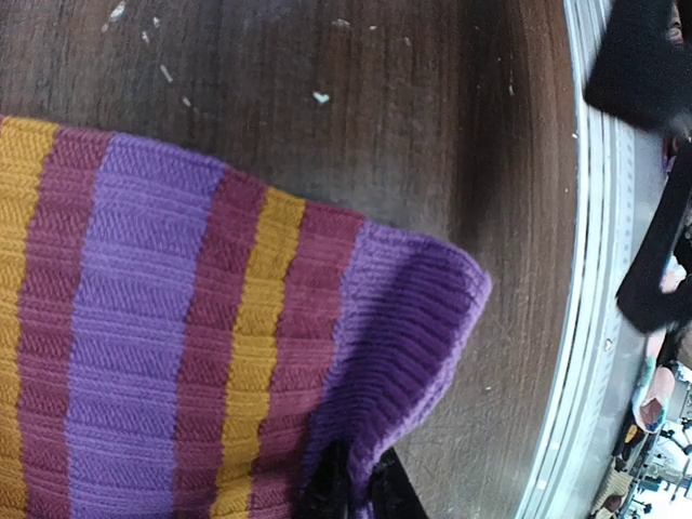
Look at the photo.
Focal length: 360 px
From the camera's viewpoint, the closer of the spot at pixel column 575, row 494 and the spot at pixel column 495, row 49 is the spot at pixel column 495, row 49.
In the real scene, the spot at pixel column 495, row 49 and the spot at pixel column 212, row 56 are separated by 106 millimeters, point to point.
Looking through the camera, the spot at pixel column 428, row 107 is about 98 millimeters away.
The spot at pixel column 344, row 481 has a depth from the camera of 79 millimeters.
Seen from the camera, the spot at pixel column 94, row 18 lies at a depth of 46 millimeters.
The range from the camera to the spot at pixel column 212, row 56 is 63 millimeters.
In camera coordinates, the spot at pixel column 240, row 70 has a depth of 67 millimeters.
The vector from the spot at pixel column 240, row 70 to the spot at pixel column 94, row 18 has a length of 34 millimeters.
